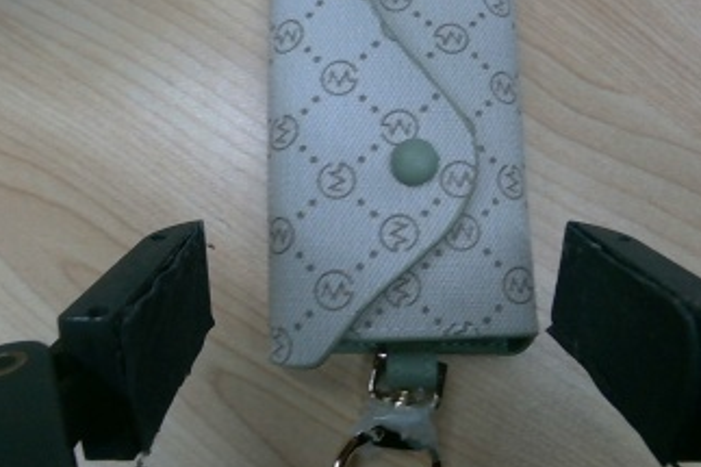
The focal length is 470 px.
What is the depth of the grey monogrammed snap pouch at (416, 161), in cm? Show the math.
Physical size ≈ 5.9 cm
Edge pixels: (270, 161), (521, 161)
Size in the image = 521 − 270 = 251 px
Distance from the camera = focal length × physical size / size in the image = 470 × 5.9 / 251 = 11.0 cm
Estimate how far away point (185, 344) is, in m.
0.083
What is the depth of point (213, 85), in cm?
13.4
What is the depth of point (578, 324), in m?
0.086
